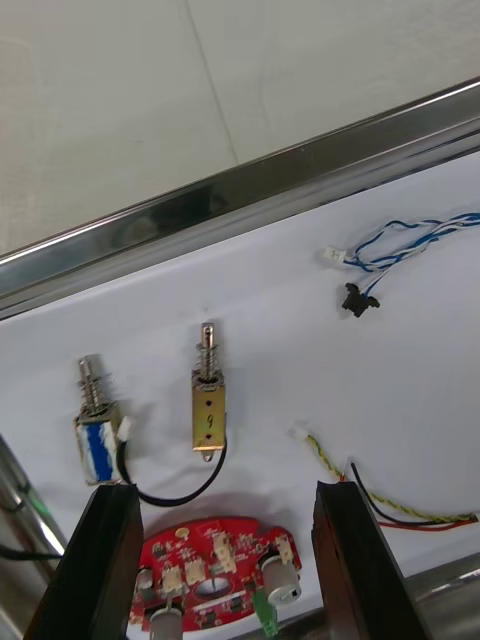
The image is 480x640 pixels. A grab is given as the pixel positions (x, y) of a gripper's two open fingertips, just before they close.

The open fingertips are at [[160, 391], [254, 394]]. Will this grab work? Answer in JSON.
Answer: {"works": true}

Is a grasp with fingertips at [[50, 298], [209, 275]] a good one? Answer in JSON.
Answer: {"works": false, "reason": "misses"}

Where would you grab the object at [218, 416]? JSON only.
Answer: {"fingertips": [[165, 401], [248, 397]]}

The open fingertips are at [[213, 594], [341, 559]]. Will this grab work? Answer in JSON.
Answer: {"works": true}

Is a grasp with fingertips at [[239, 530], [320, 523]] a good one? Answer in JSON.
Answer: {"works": false, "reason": "misses"}

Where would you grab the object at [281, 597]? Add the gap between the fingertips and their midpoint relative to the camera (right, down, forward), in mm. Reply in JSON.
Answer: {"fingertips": [[238, 574], [315, 562]], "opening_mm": 38, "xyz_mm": [22, 123, 185]}

